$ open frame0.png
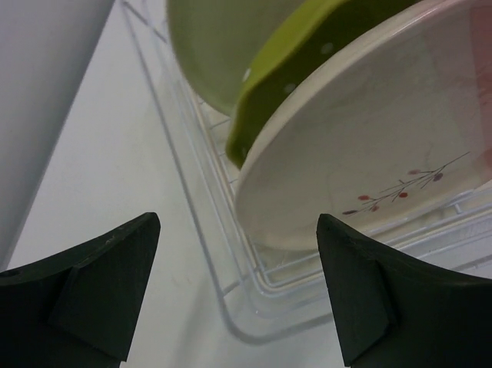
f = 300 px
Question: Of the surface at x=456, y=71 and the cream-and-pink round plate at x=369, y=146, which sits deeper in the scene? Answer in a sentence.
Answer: The cream-and-pink round plate at x=369, y=146 is the more distant one.

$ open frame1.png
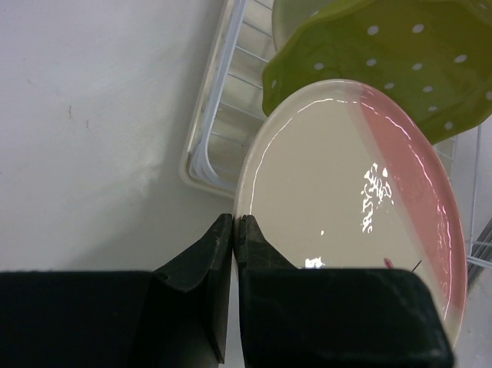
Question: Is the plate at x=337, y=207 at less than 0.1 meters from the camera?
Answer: Nope.

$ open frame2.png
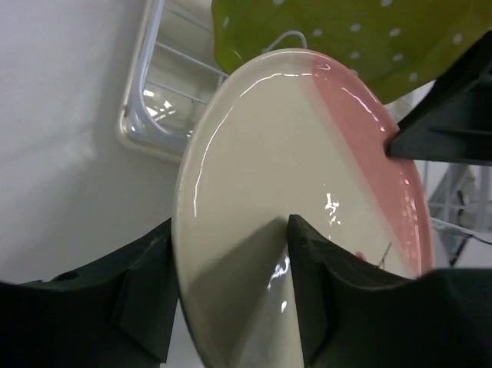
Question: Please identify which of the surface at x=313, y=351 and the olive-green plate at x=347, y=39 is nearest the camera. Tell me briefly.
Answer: The surface at x=313, y=351 is the nearer one.

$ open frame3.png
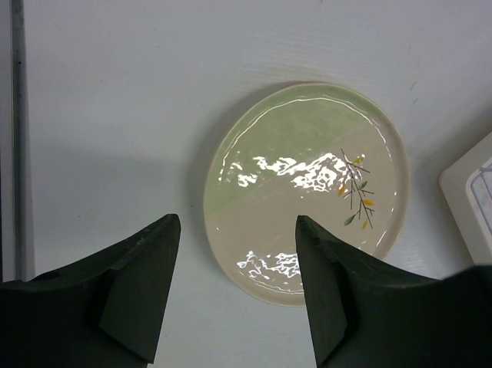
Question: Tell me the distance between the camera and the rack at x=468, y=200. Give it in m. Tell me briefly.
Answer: Around 0.294 meters.

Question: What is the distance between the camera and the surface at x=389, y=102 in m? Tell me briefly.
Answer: 0.301 meters.

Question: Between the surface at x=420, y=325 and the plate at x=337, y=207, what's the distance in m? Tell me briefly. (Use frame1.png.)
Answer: Just about 0.165 meters.

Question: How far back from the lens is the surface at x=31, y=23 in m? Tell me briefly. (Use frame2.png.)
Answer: 0.225 meters from the camera.

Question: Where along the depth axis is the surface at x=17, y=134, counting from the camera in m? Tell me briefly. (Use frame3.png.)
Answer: Its depth is about 0.224 meters.

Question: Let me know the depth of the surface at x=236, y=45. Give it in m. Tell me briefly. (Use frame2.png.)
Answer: 0.230 meters or so.

